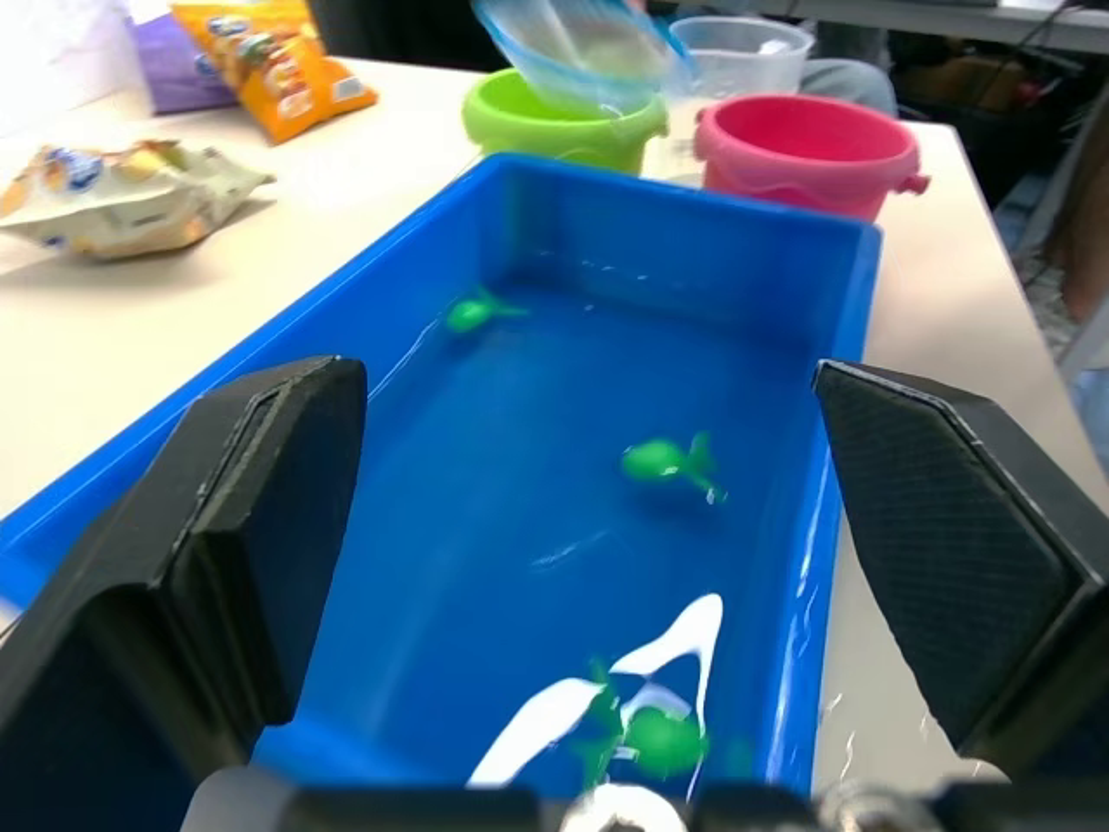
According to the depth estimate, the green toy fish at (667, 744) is 185 millimeters from the camera.
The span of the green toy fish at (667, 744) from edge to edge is 21 millimeters.
